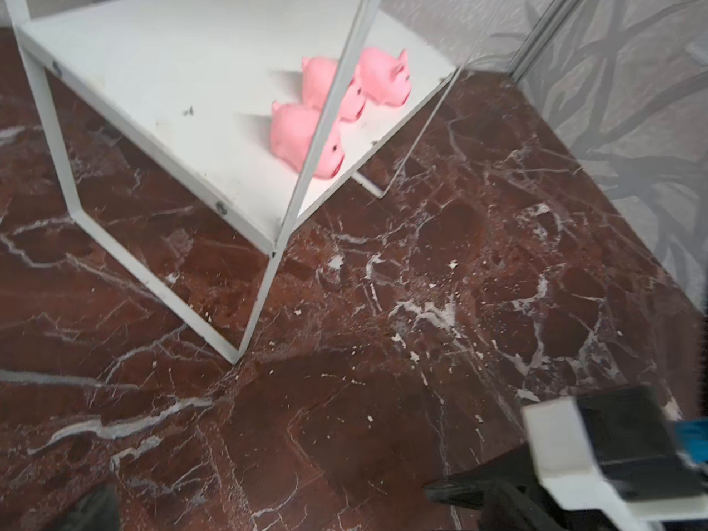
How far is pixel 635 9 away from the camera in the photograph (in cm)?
74.9

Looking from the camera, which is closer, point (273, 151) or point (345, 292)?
point (273, 151)

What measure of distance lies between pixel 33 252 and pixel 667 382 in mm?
720

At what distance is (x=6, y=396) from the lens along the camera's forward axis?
0.231m

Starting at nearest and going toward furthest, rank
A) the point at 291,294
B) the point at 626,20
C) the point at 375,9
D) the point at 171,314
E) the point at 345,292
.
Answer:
the point at 375,9, the point at 171,314, the point at 291,294, the point at 345,292, the point at 626,20

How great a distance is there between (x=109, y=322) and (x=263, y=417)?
150mm

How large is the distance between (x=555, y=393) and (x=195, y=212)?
1.415 ft

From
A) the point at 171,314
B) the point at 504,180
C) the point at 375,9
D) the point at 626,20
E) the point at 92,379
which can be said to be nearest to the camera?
the point at 375,9

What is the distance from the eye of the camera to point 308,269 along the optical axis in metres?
0.398

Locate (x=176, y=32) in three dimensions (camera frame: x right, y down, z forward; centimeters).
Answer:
(-12.4, -15.0, 25.3)

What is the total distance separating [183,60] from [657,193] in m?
0.807

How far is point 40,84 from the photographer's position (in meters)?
0.231

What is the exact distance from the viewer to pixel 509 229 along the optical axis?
0.572m

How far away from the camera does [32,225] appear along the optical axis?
30.1cm

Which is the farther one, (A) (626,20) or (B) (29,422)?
(A) (626,20)

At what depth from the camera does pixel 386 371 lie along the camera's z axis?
37.0 cm

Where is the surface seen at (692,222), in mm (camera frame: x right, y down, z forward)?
(545, -61, 711)

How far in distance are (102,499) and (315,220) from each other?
37.5 centimetres

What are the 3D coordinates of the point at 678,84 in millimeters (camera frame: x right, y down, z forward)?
(515, -271, 713)

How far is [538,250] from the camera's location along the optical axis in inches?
22.52

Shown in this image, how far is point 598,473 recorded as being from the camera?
0.146 m

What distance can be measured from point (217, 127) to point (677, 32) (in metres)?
0.810
